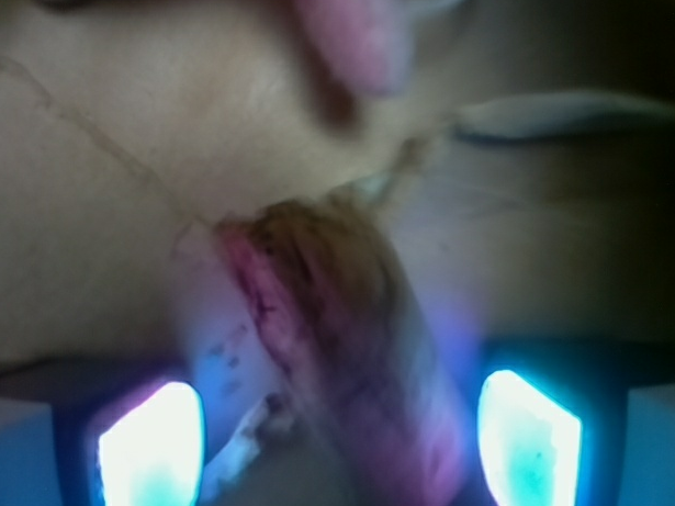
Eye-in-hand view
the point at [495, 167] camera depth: 6.2cm
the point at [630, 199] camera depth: 6.4cm
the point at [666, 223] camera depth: 6.5cm
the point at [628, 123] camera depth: 6.3cm
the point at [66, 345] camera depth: 5.7cm
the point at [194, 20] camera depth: 5.4cm
